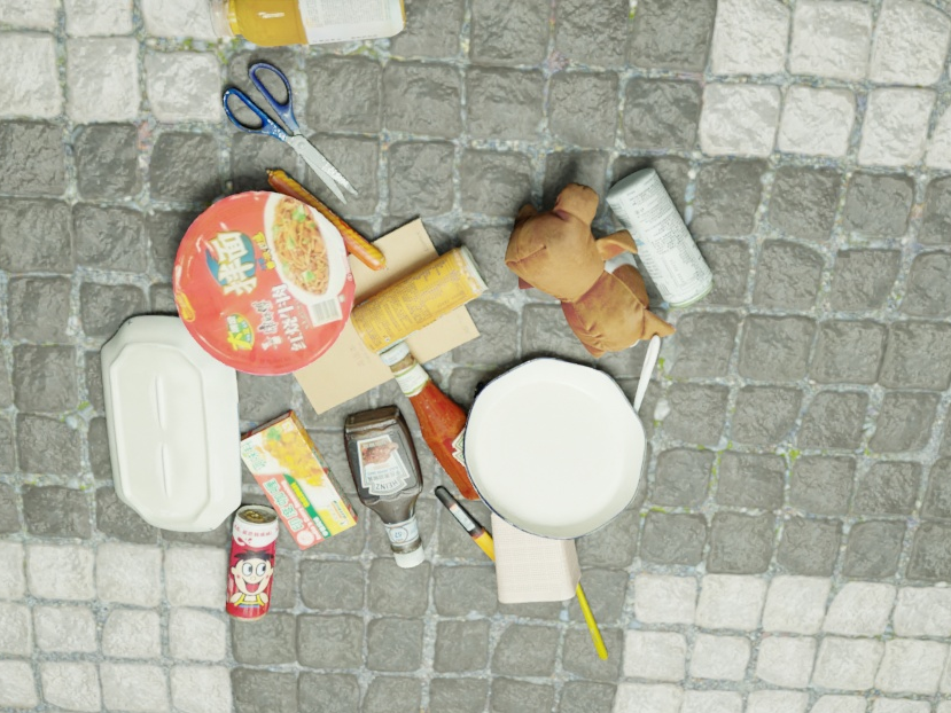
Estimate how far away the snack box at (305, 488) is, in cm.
123.9
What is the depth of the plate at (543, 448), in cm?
117.0
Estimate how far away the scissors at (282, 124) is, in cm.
110.9
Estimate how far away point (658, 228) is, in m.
1.097
